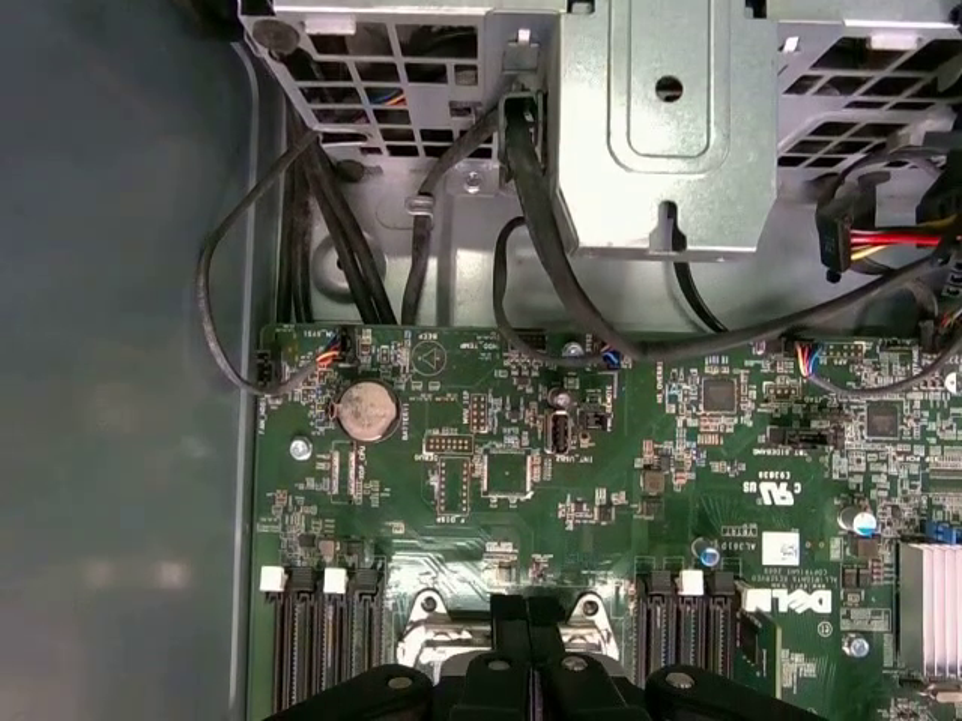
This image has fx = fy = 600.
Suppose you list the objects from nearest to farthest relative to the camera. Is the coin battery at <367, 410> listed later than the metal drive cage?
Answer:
yes
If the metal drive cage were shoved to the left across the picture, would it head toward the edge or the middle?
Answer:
the middle
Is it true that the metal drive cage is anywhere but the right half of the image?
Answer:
no
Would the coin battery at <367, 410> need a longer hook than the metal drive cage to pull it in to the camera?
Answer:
yes
